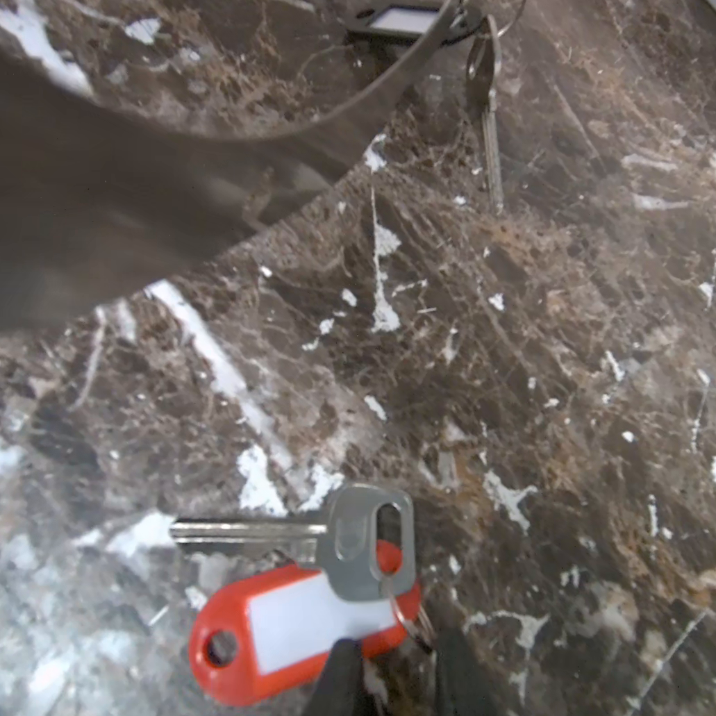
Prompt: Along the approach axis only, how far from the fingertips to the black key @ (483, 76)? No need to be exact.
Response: 132 mm

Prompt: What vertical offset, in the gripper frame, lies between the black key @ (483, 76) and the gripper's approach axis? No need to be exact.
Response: Up by 107 mm

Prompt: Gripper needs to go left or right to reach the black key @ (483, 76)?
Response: Right

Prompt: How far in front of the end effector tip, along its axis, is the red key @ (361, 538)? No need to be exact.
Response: 18 mm

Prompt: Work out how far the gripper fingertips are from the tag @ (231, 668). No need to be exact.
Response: 32 mm

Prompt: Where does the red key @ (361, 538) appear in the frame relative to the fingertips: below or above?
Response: Above

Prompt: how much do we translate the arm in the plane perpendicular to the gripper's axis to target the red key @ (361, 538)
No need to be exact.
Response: Left by 7 mm, then up by 14 mm

